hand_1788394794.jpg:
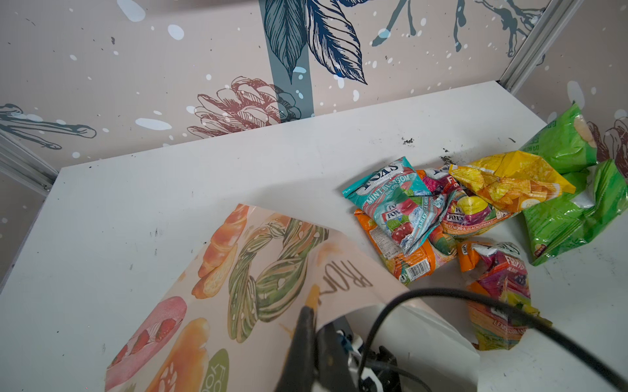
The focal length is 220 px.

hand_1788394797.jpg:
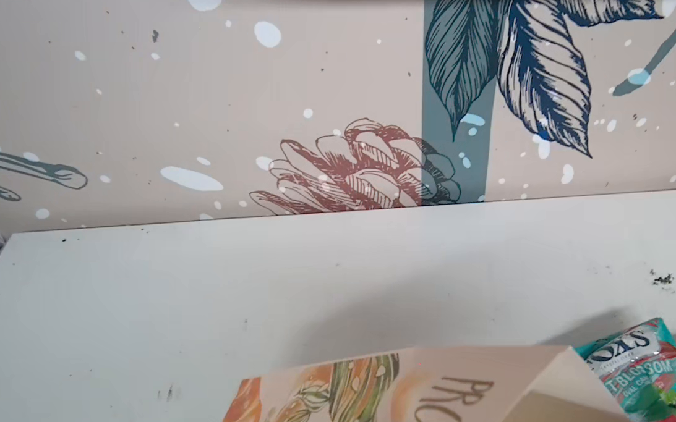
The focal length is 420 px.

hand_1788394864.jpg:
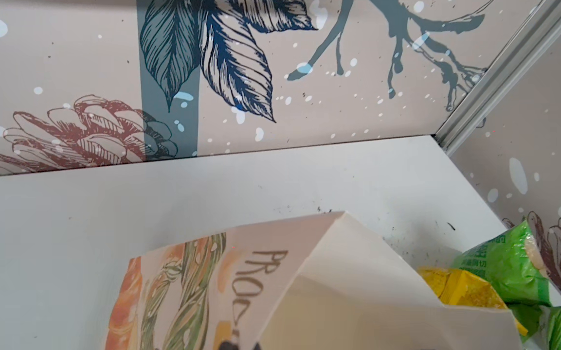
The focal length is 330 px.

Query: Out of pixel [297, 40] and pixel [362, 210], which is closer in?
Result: pixel [297, 40]
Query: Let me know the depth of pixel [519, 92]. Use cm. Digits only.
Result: 67.1
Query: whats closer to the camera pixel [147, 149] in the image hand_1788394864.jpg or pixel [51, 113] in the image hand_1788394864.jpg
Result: pixel [51, 113] in the image hand_1788394864.jpg
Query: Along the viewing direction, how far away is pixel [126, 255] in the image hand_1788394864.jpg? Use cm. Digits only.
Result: 41.3
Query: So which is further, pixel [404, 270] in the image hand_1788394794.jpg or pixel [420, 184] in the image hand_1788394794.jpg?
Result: pixel [420, 184] in the image hand_1788394794.jpg
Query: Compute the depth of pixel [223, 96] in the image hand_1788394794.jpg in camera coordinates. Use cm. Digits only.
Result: 48.8
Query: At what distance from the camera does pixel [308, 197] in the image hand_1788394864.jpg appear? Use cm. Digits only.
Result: 56.4
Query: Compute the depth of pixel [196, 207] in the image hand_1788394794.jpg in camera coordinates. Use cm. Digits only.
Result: 42.9
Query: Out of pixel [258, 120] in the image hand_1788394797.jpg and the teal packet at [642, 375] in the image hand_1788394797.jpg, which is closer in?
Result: teal packet at [642, 375] in the image hand_1788394797.jpg
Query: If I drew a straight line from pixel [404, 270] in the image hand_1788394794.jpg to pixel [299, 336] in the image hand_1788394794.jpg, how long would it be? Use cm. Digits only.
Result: 28.3
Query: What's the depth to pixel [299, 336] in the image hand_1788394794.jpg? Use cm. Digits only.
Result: 7.5
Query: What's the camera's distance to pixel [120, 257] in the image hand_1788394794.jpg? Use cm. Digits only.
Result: 38.1
